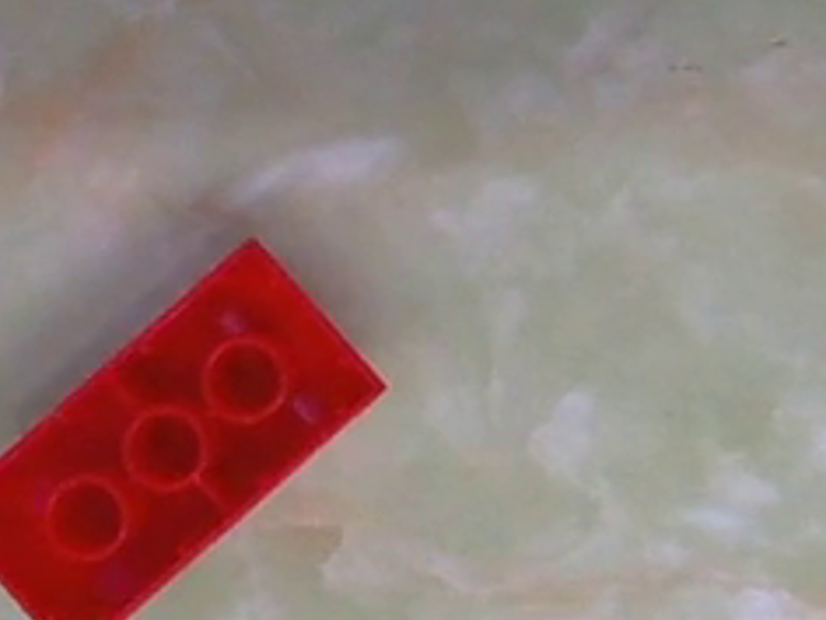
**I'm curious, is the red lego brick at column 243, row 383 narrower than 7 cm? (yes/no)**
yes

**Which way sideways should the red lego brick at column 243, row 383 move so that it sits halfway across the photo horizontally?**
right

